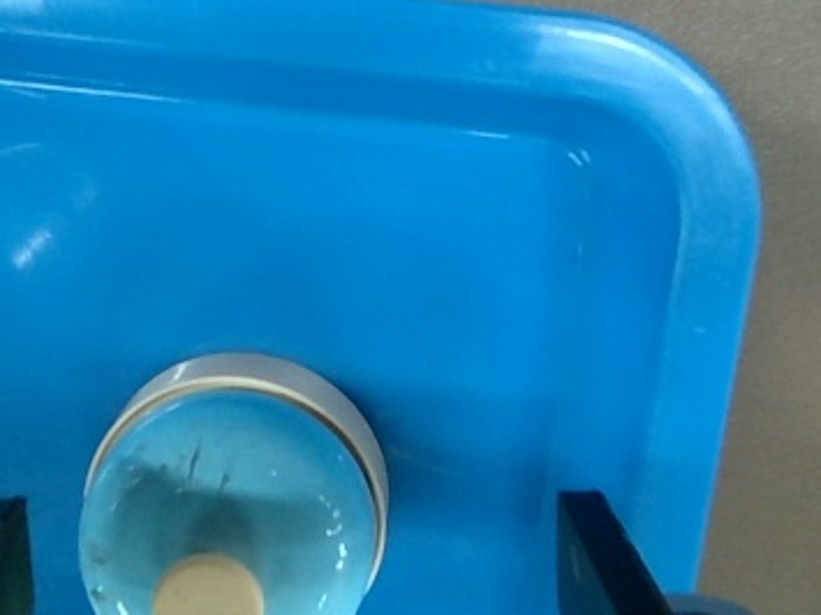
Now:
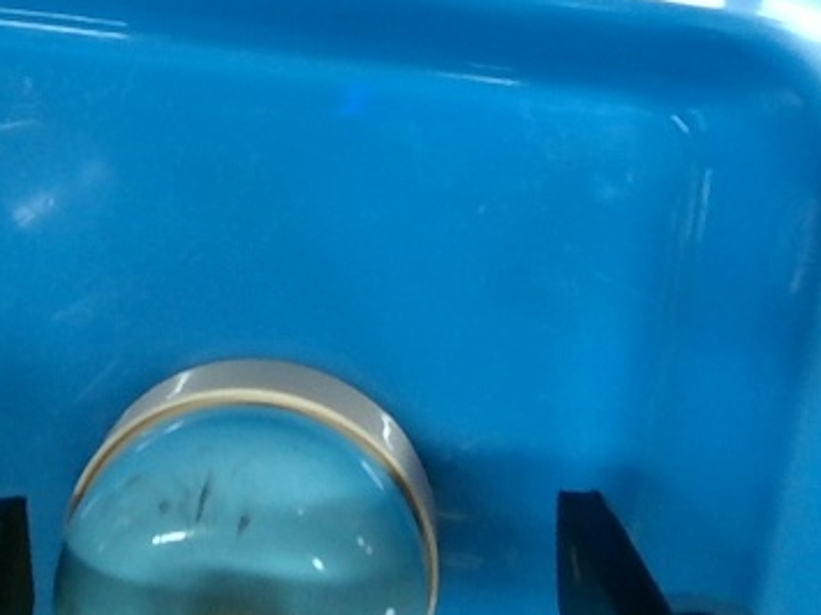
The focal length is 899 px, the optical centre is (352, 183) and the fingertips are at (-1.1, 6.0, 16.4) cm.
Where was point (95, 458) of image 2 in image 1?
[111, 432]
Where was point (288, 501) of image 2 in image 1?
[261, 464]
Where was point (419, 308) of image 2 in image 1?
[367, 308]
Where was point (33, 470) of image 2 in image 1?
[60, 444]
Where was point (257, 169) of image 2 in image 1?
[233, 199]
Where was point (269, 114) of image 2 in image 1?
[242, 155]
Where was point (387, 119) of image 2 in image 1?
[341, 158]
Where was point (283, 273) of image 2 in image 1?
[258, 282]
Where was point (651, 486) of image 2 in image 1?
[557, 446]
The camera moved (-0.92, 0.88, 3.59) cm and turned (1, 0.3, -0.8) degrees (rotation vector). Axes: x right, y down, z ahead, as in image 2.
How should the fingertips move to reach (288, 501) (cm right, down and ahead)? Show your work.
In image 1: (261, 464)
Lens distortion: small
Without the rotation = (261, 464) rotated by (-1, -0.3, 0.8) degrees = (252, 480)
Disparity in x = 252 − 288 = -36 px
Pixels from centre = 252 − 352 = -100 px
Depth = (focal length × move right − pixels from centre × move ahead) ÷ disparity = (899 × (-0.92) − (-100) × 3.59) ÷ (-36) = (-827.08 − (-359)) ÷ (-36) = -468.08 ÷ (-36) = 13.0 cm
Right of the camera = (x − centre x) × depth ÷ focal length = (288 − 352) × 13.0 ÷ 899 = -0.9 cm
Down from the camera = (y − centre y) × depth ÷ focal length = (501 − 183) × 13.0 ÷ 899 = 4.6 cm
From the fingertips = (right, down, depth) − fingertips = (-0.9, 4.6, 13.0) − (-1.1, 6.0, 16.4) = (0.2, -1.4, -3.4) cm
Between the fingers? maybe
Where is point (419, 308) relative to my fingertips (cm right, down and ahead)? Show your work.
In image 1: (367, 308)
Lens distortion: small
Without the rotation = (367, 308) rotated by (-1, -0.3, 0.8) degrees = (360, 324)
Disparity in x = 360 − 419 = -59 px
Pixels from centre = 360 − 352 = 8 px
Depth = (focal length × move right − pixels from centre × move ahead) ÷ disparity = (899 × (-0.92) − 8 × 3.59) ÷ (-59) = (-827.08 − 28.72) ÷ (-59) = -855.8 ÷ (-59) = 14.5 cm
Right of the camera = (x − centre x) × depth ÷ focal length = (419 − 352) × 14.5 ÷ 899 = 1.1 cm
Down from the camera = (y − centre y) × depth ÷ focal length = (308 − 183) × 14.5 ÷ 899 = 2.0 cm
From the fingertips = (right, down, depth) − fingertips = (1.1, 2.0, 14.5) − (-1.1, 6.0, 16.4) = (2.2, -4.0, -1.9) cm
Between the fingers? no
